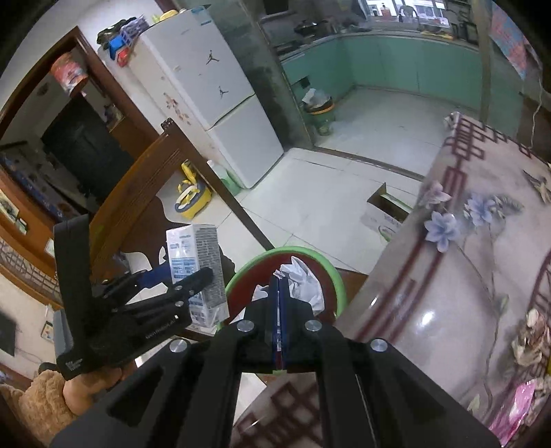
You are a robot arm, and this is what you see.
Give me the range from the camera to the carton located at (x=208, y=248). In centimeters, please. Tell me briefly.
=> The carton located at (x=208, y=248) has a depth from the camera of 21.1 cm.
Give me the range from the camera to the spot at (x=391, y=264). In centimeters, please. Tell me briefly.
=> The spot at (x=391, y=264) has a depth from the camera of 24.6 cm.
Give me the range from the camera to the spot at (x=217, y=53). In centimeters, please. Tell me briefly.
=> The spot at (x=217, y=53) has a depth from the camera of 95.4 cm.
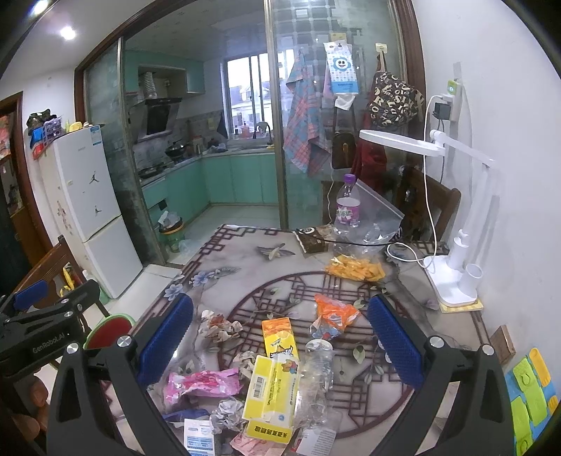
Give me the range from the camera to the yellow box located at (x=272, y=382). In centimeters, please. Tell me briefly.
=> The yellow box located at (x=272, y=382) has a depth from the camera of 26.7 cm.
Give me the range from the camera to the counter located at (x=245, y=246). In centimeters, please. Tell me briefly.
=> The counter located at (x=245, y=246) has a depth from the camera of 72.1 cm.
Give me the range from the camera to the spot at (x=117, y=272). In centimeters, please. Tell me briefly.
=> The spot at (x=117, y=272) has a depth from the camera of 148.7 cm.
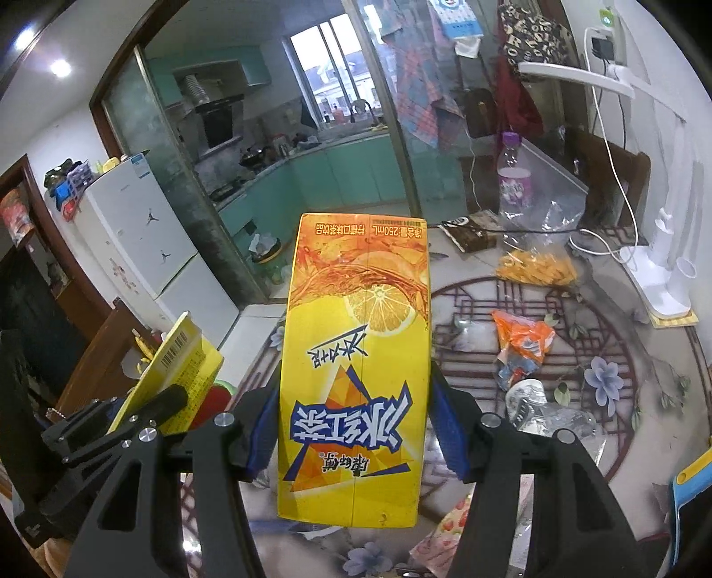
Give me the range from the camera to the plastic bottle located at (x=514, y=182). In centimeters, please. Tell me briefly.
=> The plastic bottle located at (x=514, y=182) has a depth from the camera of 38.0 cm.
Give me the range from the camera to the orange wrapper located at (x=523, y=342). In centimeters, please. Tell me briefly.
=> The orange wrapper located at (x=523, y=342) has a depth from the camera of 29.4 cm.
Give me the range from the camera to the spot at (x=180, y=155). In centimeters, please. Tell me briefly.
=> The spot at (x=180, y=155) has a depth from the camera of 123.9 cm.
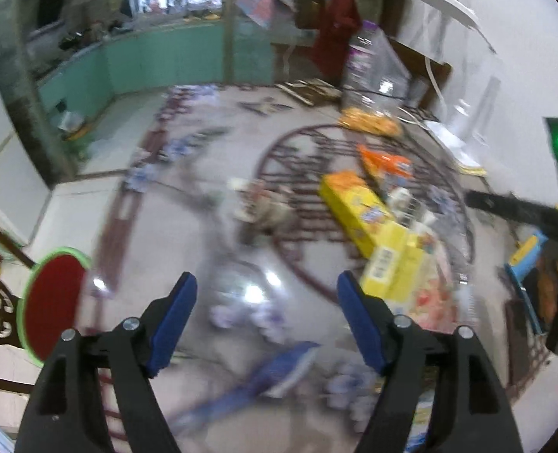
Give me the range from the camera to the back wall located at (x=161, y=63). In centimeters, please. Tell me briefly.
=> The back wall located at (x=161, y=63) has a depth from the camera of 182.2 cm.
Give me the range from the camera to the yellow box located at (x=363, y=210). In centimeters, please. Tell me briefly.
=> The yellow box located at (x=363, y=210) has a depth from the camera of 30.7 cm.
Give me the range from the camera to the packet located at (x=386, y=164). In centimeters, please. Tell me briefly.
=> The packet located at (x=386, y=164) has a depth from the camera of 35.5 cm.
